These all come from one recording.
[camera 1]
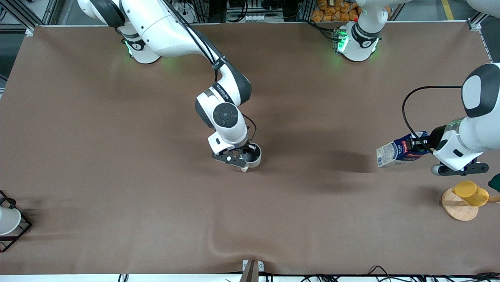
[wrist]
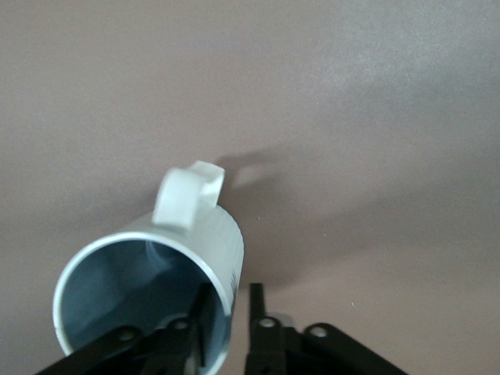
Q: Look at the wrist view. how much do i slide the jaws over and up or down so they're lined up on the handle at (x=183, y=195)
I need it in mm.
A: Correction is 20 mm left and 59 mm up.
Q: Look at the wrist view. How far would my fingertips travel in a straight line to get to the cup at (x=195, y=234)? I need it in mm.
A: Roughly 44 mm.
